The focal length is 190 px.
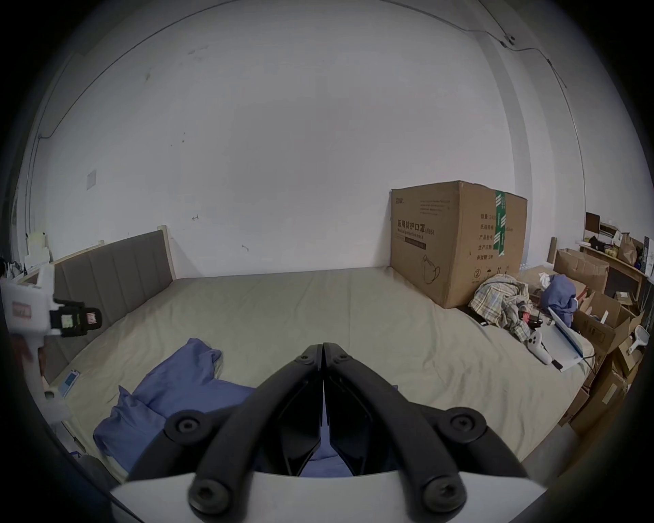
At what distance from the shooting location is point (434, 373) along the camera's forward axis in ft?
1.26

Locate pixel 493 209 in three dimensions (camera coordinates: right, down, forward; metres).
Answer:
(0.680, -0.213, 0.578)

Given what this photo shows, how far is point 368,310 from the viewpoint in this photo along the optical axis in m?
0.71

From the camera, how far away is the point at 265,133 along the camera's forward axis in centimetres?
95.3

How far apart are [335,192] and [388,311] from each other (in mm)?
750

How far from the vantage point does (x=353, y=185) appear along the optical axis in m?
1.10

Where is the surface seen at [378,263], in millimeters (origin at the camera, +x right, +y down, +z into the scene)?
(345, 6, 1265)

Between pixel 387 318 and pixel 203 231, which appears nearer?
pixel 387 318

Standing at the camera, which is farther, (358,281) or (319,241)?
(319,241)

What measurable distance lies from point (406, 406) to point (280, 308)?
0.74 meters

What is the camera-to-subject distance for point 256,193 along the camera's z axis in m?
1.06

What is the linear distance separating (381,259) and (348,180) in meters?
0.56

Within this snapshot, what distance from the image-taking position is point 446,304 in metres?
0.68

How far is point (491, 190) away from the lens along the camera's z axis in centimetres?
55.7

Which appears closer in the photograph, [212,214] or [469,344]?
[469,344]

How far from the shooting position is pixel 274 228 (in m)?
1.13

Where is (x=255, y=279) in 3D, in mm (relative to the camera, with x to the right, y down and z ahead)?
(-413, 100, 1067)

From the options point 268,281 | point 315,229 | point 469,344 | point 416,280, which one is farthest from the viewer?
point 315,229

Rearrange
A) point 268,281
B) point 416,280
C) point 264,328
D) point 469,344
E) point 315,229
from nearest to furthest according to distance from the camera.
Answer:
point 469,344
point 264,328
point 416,280
point 268,281
point 315,229

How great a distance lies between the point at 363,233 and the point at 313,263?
373 mm

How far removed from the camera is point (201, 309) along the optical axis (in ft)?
2.33

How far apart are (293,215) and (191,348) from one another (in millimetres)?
880

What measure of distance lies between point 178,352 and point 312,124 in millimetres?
1270
